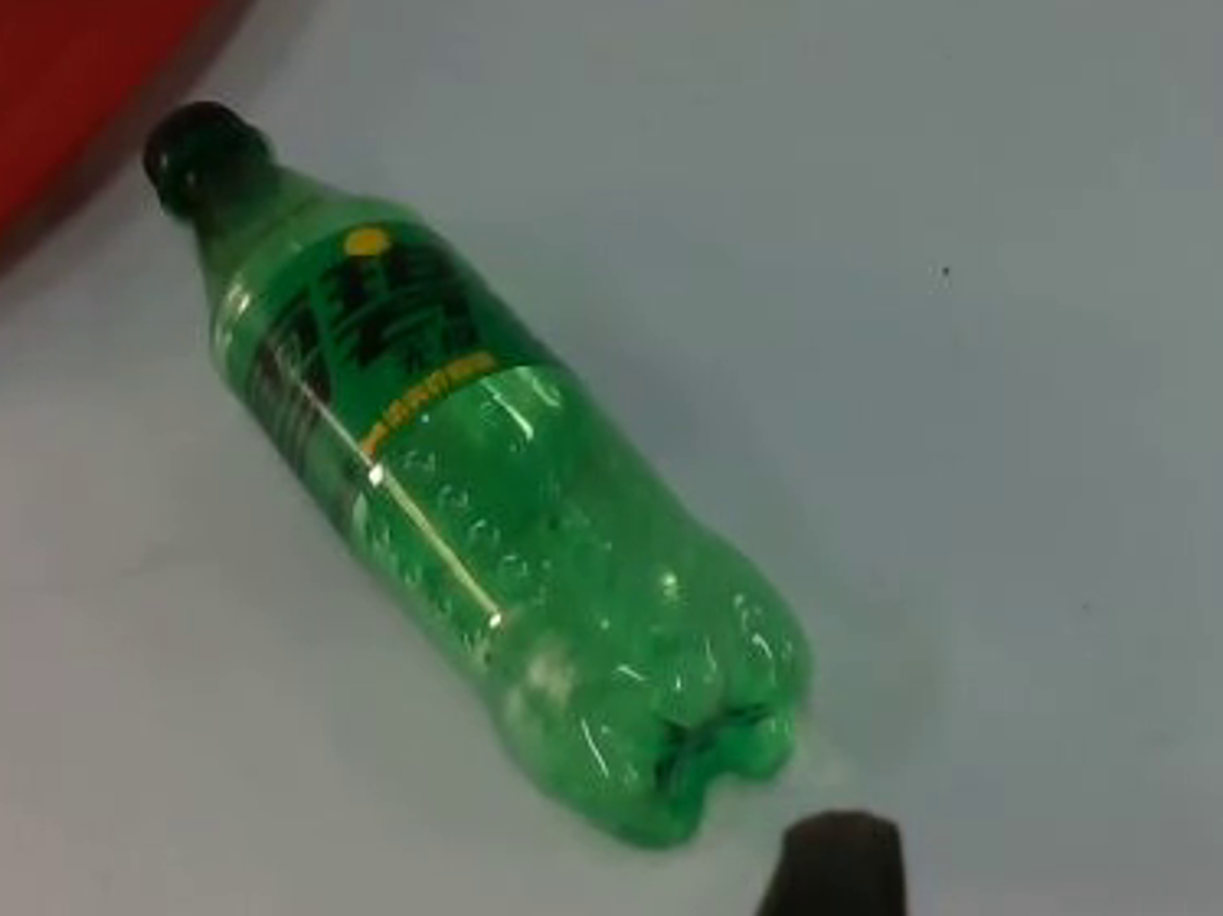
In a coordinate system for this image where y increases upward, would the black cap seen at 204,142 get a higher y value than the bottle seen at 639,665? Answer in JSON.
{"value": "yes"}
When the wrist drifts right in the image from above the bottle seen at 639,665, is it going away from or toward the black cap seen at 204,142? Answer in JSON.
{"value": "away from"}
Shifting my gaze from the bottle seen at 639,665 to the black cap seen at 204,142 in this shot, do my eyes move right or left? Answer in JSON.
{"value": "left"}
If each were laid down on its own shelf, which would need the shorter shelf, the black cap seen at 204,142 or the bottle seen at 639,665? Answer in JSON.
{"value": "the black cap"}
